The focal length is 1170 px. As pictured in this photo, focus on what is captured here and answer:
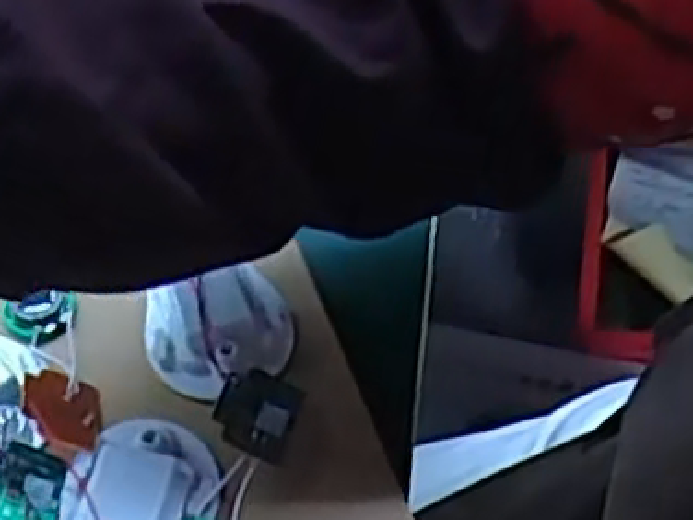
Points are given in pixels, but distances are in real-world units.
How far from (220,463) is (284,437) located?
0.083ft

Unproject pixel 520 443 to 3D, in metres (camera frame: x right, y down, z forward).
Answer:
(0.088, 0.094, 0.602)

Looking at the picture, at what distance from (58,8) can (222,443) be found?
16.2 centimetres

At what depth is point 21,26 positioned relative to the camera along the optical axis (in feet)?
0.94

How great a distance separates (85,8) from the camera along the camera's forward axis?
0.30 m

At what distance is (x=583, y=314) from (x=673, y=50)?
2.112ft

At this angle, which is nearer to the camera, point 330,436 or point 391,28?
point 391,28

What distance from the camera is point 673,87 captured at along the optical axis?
334mm

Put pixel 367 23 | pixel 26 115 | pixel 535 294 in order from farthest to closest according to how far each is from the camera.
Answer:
pixel 535 294 → pixel 367 23 → pixel 26 115

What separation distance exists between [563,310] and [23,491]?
0.64m

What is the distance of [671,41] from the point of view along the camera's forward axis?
31.9cm

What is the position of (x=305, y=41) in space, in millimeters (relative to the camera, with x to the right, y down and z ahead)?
(-12, -60, 329)

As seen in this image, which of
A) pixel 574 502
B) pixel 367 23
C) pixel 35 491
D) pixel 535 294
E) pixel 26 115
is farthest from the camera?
pixel 535 294

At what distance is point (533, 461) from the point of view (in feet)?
1.91

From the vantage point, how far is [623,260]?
1.04 meters

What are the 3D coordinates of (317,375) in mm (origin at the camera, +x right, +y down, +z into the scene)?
(-11, 42, 426)

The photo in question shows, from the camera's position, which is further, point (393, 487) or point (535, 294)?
point (535, 294)

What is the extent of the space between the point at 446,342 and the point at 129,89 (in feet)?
2.31

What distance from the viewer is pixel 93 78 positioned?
295 millimetres

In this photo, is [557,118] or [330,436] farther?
[330,436]

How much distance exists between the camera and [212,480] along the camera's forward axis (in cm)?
39.4

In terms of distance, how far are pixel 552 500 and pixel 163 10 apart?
0.34m

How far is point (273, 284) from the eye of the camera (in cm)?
44.2
